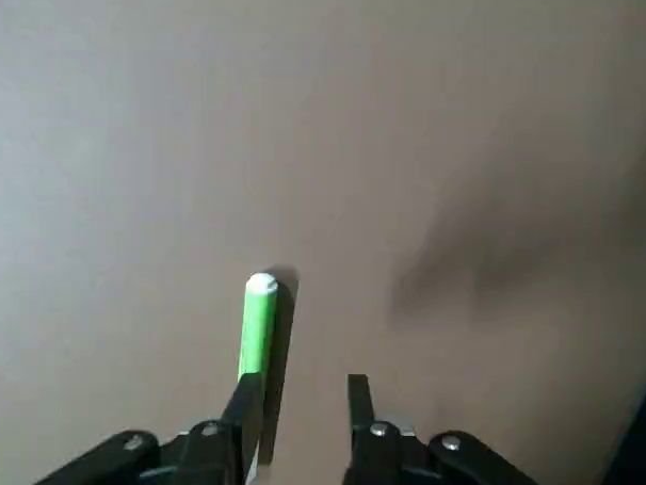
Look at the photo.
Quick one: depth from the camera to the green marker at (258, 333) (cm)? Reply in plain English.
The range from the camera to the green marker at (258, 333) is 20.7 cm.

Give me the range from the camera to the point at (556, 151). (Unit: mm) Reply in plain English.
The distance between the lens and the point at (556, 151) is 194 mm.

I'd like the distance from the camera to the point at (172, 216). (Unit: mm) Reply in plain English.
Relative to the camera, the point at (172, 216) sits at a depth of 198 mm.

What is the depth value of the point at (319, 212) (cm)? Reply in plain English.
In this image, the depth of the point at (319, 212) is roughly 20.0 cm.

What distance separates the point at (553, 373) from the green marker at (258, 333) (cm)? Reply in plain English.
Measured in 3D, the distance from the point at (553, 373) to the green marker at (258, 333) is 17.2 cm.

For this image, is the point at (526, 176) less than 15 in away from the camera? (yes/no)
yes

